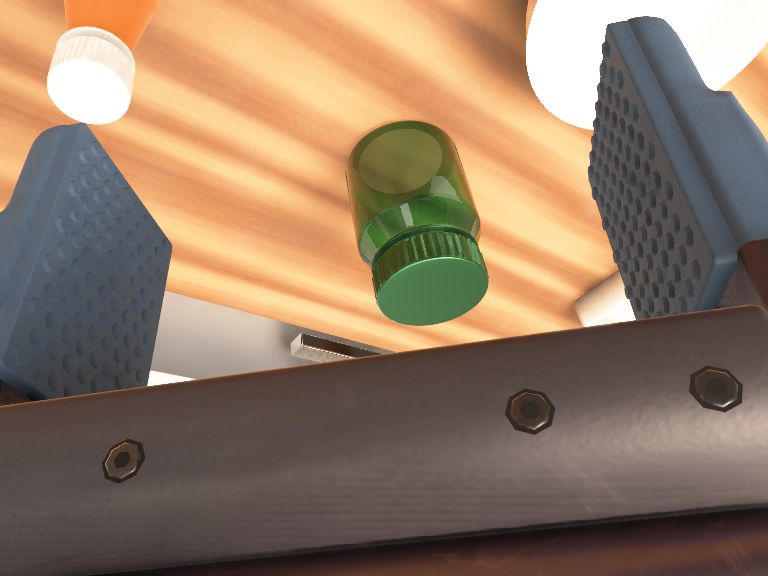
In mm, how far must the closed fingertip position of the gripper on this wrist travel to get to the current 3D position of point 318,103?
212

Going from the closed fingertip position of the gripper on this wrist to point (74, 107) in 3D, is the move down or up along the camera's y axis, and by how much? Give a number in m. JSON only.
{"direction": "up", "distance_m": 0.029}

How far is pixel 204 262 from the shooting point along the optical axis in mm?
411

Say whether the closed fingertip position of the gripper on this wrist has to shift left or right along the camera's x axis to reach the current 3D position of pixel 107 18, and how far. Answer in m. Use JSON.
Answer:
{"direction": "left", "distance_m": 0.085}

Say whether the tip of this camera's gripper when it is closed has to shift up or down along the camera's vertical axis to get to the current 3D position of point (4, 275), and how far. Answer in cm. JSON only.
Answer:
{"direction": "down", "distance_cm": 2.6}

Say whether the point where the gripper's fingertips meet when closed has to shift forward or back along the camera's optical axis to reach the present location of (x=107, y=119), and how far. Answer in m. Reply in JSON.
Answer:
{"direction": "forward", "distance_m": 0.077}

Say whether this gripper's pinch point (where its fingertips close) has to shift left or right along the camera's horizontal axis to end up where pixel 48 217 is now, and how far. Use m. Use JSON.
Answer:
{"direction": "left", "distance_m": 0.049}

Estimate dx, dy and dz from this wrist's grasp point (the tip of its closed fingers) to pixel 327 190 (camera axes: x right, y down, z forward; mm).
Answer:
(-28, -30, 249)

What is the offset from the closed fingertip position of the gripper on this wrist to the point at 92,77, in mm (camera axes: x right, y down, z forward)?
(-83, -37, 65)

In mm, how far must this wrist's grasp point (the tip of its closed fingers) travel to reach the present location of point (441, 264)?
168

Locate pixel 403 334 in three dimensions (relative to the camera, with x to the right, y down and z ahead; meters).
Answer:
(0.016, 0.038, 0.516)

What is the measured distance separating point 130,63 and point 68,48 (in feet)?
0.069

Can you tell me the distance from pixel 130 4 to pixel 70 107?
47mm

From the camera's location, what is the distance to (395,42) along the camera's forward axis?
0.306 m

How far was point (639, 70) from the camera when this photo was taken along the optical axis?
99 mm

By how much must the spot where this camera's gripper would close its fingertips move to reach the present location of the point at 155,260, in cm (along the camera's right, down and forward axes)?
(-4.4, 2.2, 0.9)

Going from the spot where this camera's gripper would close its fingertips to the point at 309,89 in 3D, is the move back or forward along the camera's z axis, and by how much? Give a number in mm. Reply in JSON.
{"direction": "forward", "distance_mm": 192}

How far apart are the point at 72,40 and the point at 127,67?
1.7cm

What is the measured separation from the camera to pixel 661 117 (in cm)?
9.3

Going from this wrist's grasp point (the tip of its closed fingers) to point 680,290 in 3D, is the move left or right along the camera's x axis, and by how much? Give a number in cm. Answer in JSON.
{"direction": "right", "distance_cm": 4.8}
